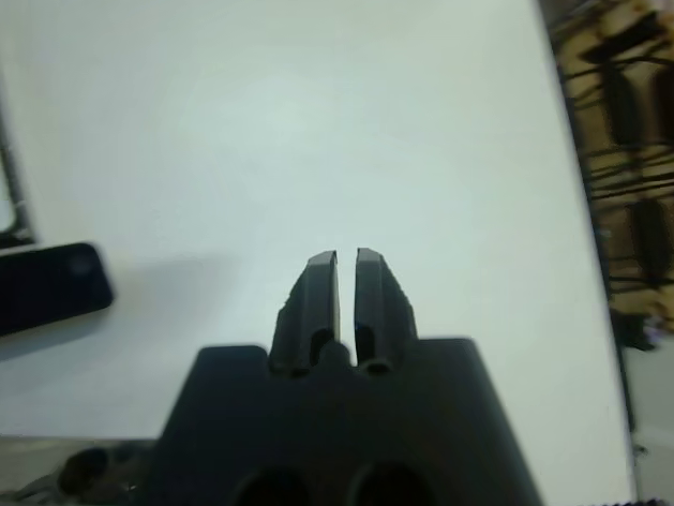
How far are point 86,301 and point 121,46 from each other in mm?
124

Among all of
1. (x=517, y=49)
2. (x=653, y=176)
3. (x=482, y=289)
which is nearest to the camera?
(x=482, y=289)

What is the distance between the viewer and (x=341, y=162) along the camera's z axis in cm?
22.2

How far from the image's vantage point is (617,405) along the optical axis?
426 millimetres

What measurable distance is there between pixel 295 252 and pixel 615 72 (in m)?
2.356

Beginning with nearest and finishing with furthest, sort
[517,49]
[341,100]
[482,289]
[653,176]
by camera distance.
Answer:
[341,100] → [482,289] → [517,49] → [653,176]

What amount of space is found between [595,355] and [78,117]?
0.560 m

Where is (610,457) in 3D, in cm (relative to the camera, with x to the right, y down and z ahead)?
(36.8, 27.4, 39.4)

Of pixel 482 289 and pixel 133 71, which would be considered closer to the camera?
pixel 133 71

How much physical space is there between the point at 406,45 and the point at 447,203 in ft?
0.456

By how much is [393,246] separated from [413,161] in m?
0.076

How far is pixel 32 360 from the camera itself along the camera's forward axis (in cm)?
12.4

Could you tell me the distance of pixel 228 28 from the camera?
0.631 ft

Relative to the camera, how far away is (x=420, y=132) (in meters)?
0.273

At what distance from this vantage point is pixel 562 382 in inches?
13.59

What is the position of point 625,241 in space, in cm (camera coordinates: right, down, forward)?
(170.7, -6.8, 182.4)

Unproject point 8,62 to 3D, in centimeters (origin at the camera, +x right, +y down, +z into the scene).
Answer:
(-13.9, -8.0, 13.3)

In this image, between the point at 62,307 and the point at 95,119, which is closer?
the point at 62,307

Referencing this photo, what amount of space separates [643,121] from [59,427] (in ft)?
8.322

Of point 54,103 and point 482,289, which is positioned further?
point 482,289

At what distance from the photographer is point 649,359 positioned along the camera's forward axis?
1.815 metres

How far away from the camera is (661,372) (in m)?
1.732

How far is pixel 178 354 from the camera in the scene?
0.151m
